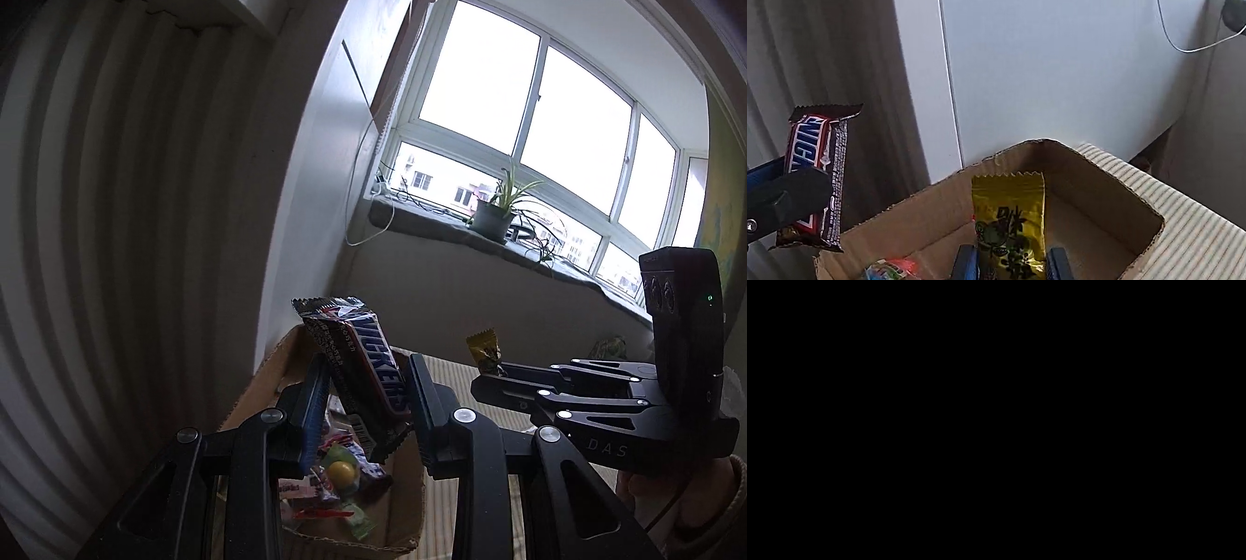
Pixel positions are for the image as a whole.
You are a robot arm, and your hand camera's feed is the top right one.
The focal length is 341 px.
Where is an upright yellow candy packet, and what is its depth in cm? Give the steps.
Location: (1009, 241)
Edge pixels: (976, 241), (1044, 239)
Apparent span = sqrt((1044 - 976)^2 + (241 - 239)^2) = 68 px
Real span: about 2.3 cm
Depth = focal length * real span / apparent span = 341 * 2.3 / 68 = 11.5 cm
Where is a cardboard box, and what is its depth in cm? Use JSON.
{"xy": [1139, 229], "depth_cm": 29.1}
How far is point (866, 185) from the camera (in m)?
0.412
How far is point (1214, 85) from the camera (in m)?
0.642
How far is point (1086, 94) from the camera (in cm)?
42.3
